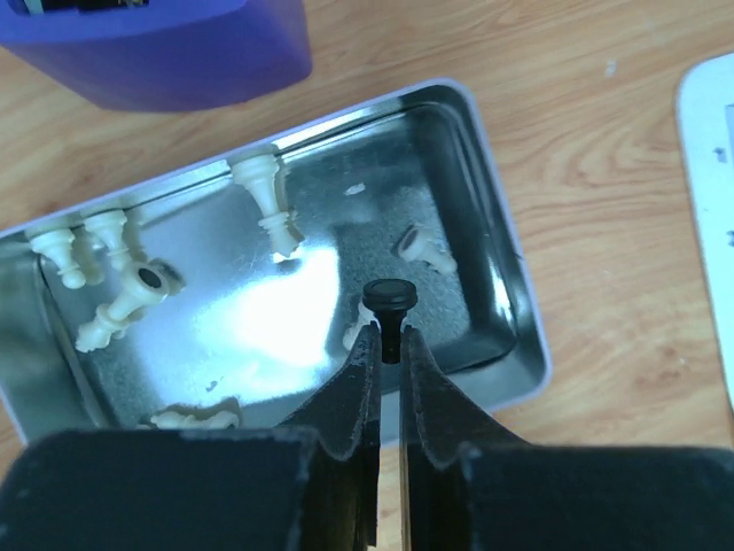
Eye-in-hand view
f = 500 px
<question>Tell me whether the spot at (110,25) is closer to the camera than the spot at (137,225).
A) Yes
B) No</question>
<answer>A) Yes</answer>
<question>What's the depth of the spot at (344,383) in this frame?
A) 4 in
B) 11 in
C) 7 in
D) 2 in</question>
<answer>A) 4 in</answer>
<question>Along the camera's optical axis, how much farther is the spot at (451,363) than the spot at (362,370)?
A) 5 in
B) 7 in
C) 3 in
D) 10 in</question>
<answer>A) 5 in</answer>
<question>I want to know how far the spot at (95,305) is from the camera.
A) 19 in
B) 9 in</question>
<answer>B) 9 in</answer>
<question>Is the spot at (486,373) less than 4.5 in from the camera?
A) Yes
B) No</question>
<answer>B) No</answer>
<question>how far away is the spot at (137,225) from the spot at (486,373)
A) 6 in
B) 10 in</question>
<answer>A) 6 in</answer>
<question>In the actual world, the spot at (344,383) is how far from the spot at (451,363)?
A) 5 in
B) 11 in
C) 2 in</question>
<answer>A) 5 in</answer>
